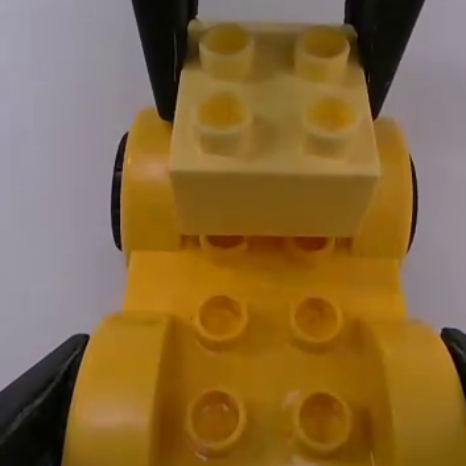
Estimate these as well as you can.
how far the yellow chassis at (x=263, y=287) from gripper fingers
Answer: 0.014 m
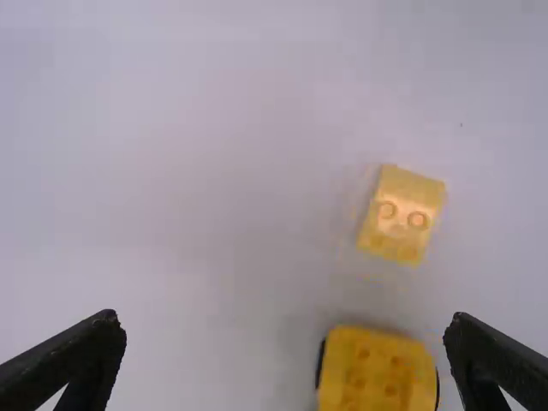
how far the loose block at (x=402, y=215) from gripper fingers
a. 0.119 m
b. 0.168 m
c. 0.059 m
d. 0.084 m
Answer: d
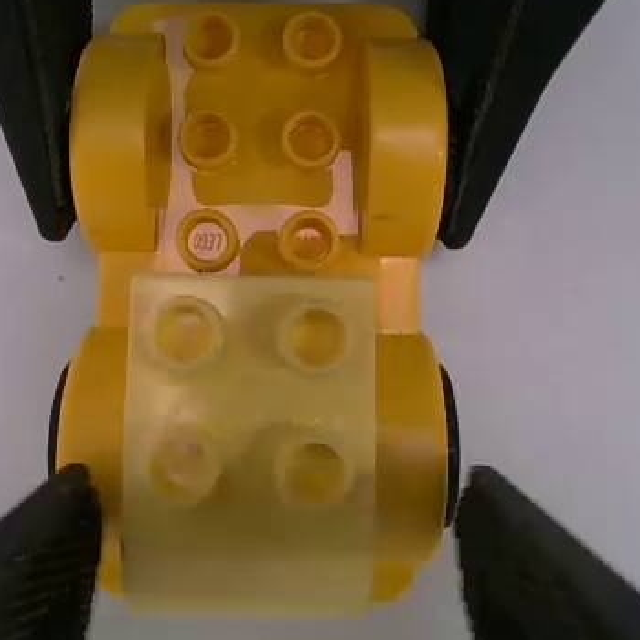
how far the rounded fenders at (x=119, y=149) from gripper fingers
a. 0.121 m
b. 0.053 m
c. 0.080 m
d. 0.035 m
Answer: b
